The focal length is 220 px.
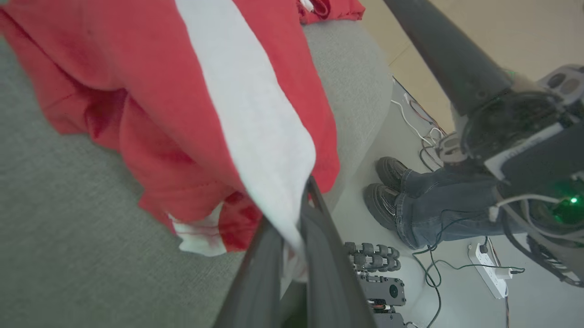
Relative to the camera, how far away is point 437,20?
0.334ft

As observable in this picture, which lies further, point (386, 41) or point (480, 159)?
point (386, 41)

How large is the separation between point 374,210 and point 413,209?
129 mm

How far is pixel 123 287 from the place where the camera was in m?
0.110

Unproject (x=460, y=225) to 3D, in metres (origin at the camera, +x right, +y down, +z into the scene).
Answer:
(0.499, 0.159, 0.645)

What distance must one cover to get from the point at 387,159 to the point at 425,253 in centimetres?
45.3

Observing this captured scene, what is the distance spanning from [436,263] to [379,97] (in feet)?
3.086

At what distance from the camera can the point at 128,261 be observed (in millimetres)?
114

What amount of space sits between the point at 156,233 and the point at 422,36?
0.583 feet

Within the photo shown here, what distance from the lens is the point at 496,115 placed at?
101 millimetres

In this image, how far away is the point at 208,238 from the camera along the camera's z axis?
0.138 meters

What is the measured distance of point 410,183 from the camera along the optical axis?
82.9 centimetres

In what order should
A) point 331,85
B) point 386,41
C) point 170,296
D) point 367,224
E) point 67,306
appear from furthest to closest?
point 386,41, point 367,224, point 331,85, point 170,296, point 67,306

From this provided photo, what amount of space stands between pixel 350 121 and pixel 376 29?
109.6 cm

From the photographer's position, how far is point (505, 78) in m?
0.092

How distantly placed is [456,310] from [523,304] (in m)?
0.693

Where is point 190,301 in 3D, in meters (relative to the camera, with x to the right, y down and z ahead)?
(-0.059, 0.075, 0.125)

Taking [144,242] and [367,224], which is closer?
[144,242]

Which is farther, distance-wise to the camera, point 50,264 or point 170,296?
point 170,296

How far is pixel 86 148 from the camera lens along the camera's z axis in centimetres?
11.7

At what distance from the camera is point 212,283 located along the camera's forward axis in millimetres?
135

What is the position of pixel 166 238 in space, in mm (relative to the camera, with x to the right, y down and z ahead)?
(-74, 39, 128)

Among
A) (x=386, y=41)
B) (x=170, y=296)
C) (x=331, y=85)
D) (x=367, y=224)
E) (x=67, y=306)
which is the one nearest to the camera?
(x=67, y=306)
